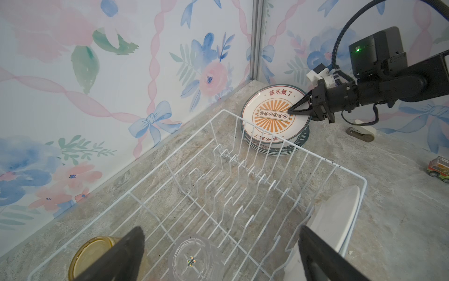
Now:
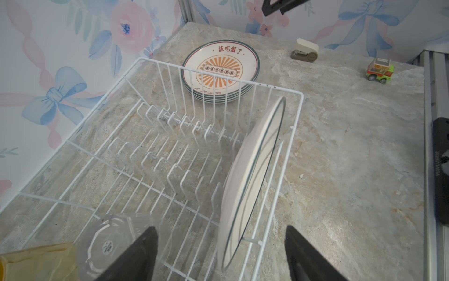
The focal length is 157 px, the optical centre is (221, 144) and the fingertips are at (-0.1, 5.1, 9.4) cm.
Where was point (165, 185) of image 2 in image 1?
[220, 217]
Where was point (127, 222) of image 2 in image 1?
[208, 246]
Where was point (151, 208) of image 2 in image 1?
[207, 235]
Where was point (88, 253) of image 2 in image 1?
[174, 260]
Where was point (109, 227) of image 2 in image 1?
[194, 244]
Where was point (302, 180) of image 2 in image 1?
[351, 257]
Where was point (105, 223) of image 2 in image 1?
[191, 239]
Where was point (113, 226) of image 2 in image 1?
[197, 245]
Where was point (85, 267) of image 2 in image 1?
[173, 272]
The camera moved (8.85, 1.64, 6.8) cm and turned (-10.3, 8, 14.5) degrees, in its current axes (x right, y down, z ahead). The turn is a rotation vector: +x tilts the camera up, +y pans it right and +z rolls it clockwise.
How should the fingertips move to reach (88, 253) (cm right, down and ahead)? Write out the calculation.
Match in image 1: (174, 260)
Lens distortion: small
Corrected for the turn = (174, 260) rotated by (10.3, -8, -14.5) degrees = (182, 234)
Parallax in x = 182 - 88 = 94 px
Pixels from centre = 182 - 221 = -39 px
Depth = (focal length × move right - pixels from centre × move ahead) / parallax = (157 × 8.85 - (-39) × 6.8) / 94 = (1389.45 - (-265.2)) / 94 = 1654.65 / 94 = 17.6 cm
Right of the camera ≈ -14.9 cm
Down from the camera ≈ 11.4 cm
From the fingertips = (right, down, depth) - fingertips = (-14.9, 11.4, 17.6) - (-0.1, 5.1, 9.4) = (-14.8, 6.3, 8.2) cm
Between the fingers? no
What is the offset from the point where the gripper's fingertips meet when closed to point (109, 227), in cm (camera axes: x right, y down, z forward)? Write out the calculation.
Match in image 1: (194, 244)
Lens distortion: small
Corrected for the turn = (194, 244) rotated by (10.3, -8, -14.5) degrees = (196, 216)
Parallax in x = 196 - 109 = 87 px
Pixels from centre = 196 - 221 = -25 px
Depth = (focal length × move right - pixels from centre × move ahead) / parallax = (157 × 8.85 - (-25) × 6.8) / 87 = (1389.45 - (-170)) / 87 = 1559.45 / 87 = 17.9 cm
Right of the camera ≈ -12.7 cm
Down from the camera ≈ 8.8 cm
From the fingertips = (right, down, depth) - fingertips = (-12.7, 8.8, 17.9) - (-0.1, 5.1, 9.4) = (-12.6, 3.7, 8.5) cm
Between the fingers? no
